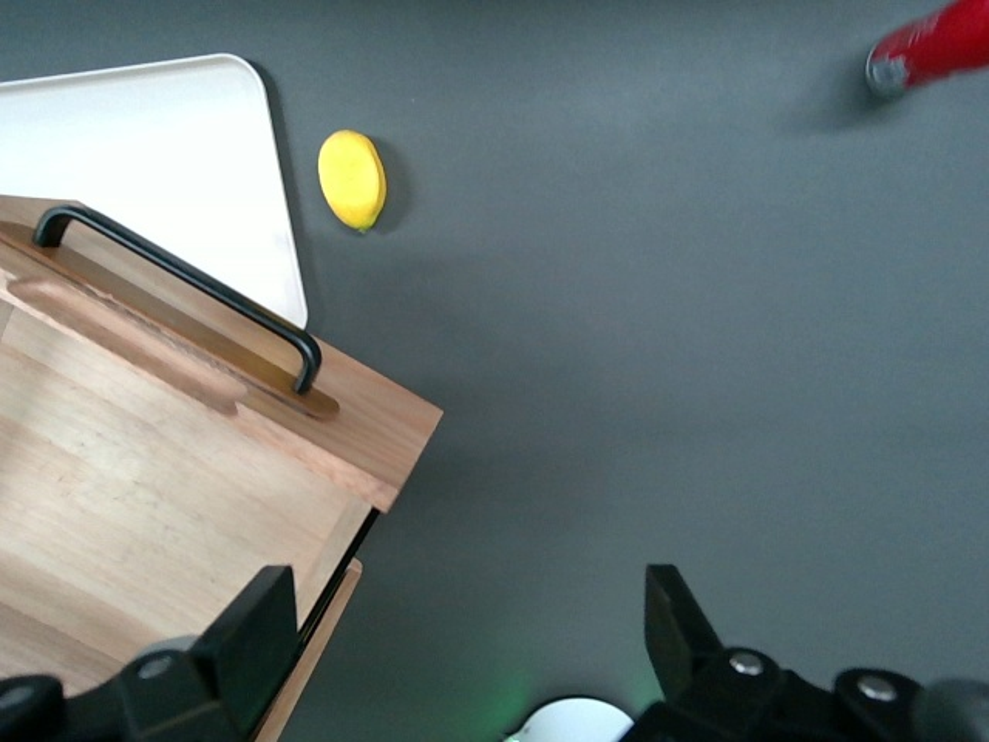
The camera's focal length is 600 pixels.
Q: How much jaw opening does the yellow lemon at (x=351, y=173) require?
A: 55 mm.
Q: Quick question, how long is the yellow lemon at (x=351, y=173)?
A: 85 mm.
Q: Estimate the distance between the camera and the yellow lemon at (x=351, y=173).
A: 517 mm.
